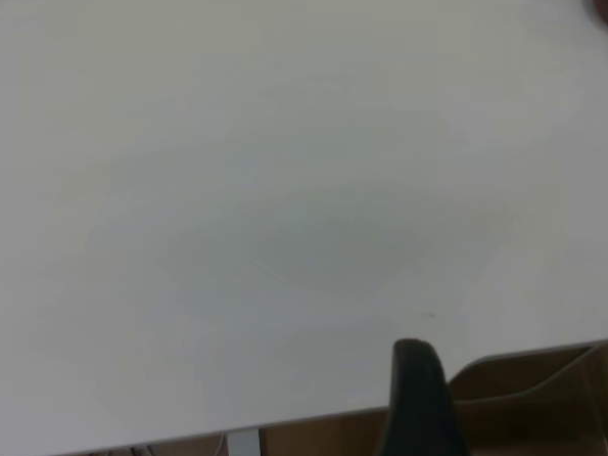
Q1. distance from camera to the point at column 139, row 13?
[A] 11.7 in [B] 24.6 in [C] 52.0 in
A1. B

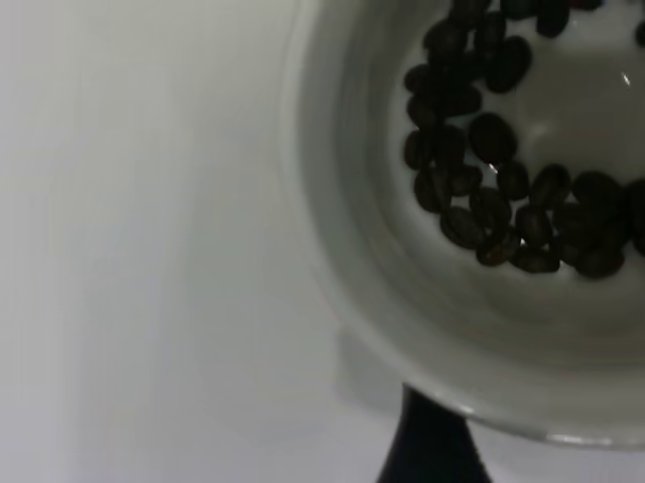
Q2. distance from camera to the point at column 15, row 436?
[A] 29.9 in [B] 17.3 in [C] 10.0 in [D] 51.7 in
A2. C

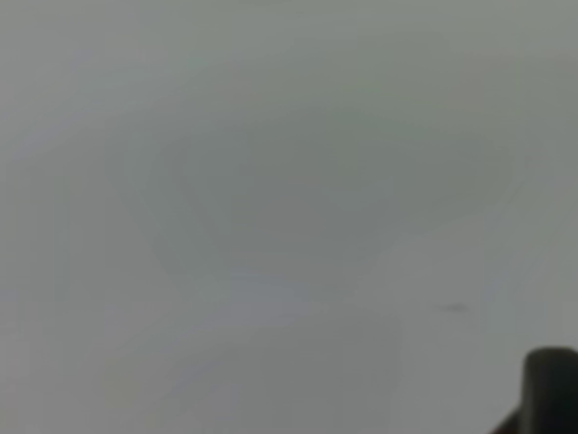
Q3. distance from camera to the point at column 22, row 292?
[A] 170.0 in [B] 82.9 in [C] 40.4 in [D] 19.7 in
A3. D

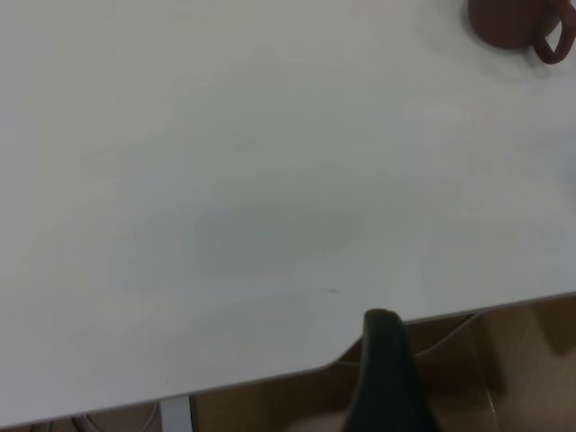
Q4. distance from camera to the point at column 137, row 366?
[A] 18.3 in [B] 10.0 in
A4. A

